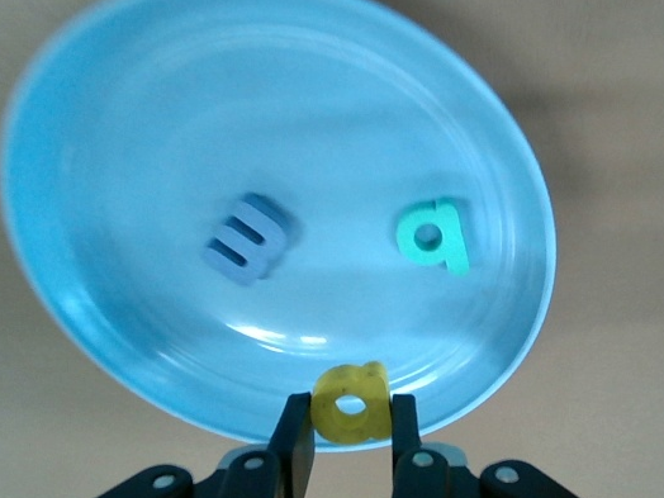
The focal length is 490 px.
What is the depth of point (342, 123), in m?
0.167
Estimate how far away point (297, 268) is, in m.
0.200
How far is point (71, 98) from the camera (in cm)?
16.0
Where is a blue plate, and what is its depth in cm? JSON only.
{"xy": [203, 90], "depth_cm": 16.5}
